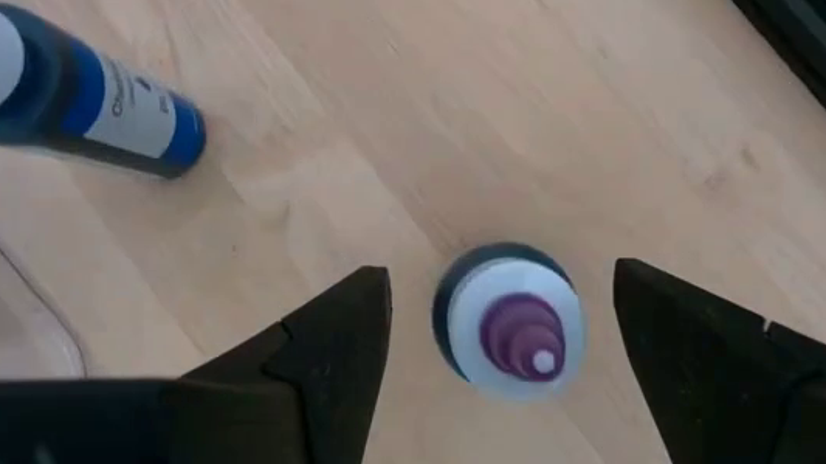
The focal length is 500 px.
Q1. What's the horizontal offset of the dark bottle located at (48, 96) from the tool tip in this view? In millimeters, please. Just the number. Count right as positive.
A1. -109

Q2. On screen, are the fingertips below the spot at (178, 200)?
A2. yes

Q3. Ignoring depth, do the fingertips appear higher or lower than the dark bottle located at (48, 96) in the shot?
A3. lower

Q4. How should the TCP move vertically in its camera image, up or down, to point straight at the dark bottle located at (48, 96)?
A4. up

